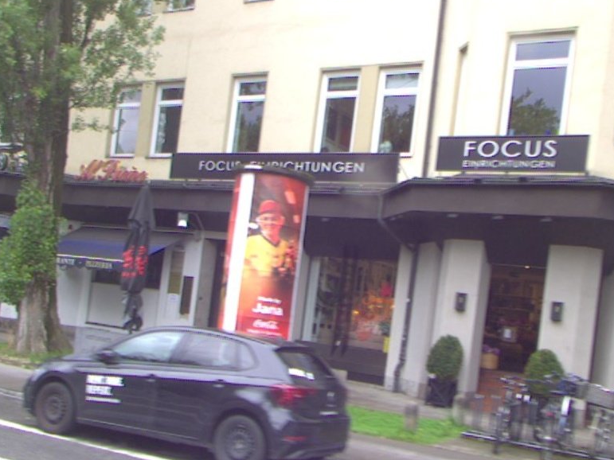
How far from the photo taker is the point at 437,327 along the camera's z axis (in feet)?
57.3

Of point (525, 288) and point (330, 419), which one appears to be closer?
point (330, 419)

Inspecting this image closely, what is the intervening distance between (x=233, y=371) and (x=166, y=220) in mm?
15667

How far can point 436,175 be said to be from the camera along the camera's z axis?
61.8 feet

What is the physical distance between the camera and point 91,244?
23.4 meters

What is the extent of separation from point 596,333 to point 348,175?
267 inches

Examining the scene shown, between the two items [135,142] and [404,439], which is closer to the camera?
[404,439]

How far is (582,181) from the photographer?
15.2 meters

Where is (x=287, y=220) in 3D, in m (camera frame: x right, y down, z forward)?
(-0.36, -0.14, 14.43)

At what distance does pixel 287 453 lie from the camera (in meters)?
7.75

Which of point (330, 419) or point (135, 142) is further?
point (135, 142)

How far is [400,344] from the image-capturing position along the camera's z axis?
19076 millimetres

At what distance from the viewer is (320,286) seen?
22272mm

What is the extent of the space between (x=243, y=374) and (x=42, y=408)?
9.04 feet

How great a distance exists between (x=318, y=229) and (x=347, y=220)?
1265mm

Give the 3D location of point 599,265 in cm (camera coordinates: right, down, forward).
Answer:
(593, 70, 1588)

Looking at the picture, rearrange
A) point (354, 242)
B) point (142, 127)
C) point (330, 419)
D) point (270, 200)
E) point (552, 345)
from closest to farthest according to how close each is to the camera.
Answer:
point (330, 419) < point (270, 200) < point (552, 345) < point (354, 242) < point (142, 127)

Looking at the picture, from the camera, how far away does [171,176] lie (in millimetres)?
22366

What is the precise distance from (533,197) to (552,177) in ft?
4.50

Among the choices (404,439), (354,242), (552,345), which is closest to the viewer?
(404,439)

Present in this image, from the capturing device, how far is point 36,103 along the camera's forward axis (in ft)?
55.1

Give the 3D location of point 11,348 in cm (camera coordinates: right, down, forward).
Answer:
(-649, 252, 1719)

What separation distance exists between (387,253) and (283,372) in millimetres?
12086
